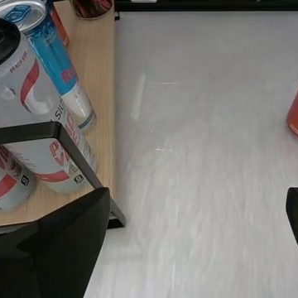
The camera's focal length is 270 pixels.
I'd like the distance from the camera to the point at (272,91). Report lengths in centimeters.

37.0 cm.

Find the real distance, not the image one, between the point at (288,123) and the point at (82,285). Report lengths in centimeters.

32.2 cm.

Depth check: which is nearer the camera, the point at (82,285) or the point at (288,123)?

The point at (82,285).

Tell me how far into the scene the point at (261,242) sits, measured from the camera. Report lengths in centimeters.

26.7 cm.

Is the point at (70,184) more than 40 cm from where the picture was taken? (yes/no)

No.

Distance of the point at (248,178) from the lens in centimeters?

30.6 cm.

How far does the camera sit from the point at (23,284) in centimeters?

5.8 cm.

